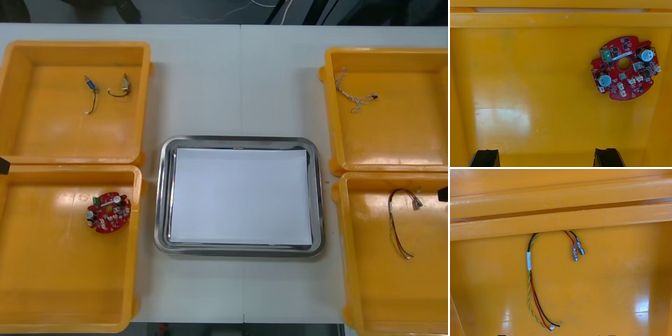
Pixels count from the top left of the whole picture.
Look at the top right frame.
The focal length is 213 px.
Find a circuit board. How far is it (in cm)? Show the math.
Location: (625, 67)
Opposite edges: (593, 77), (657, 59)
Size in the image = sqrt((657 - 593)^2 + (77 - 59)^2) = 66 px
Actual size ≈ 9.1 cm
Distance = focal length * actual size / size in the image = 213 * 9.1 / 66 = 29.4 cm
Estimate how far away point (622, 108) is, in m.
0.329
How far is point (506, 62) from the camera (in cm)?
29.0
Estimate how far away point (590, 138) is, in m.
0.347
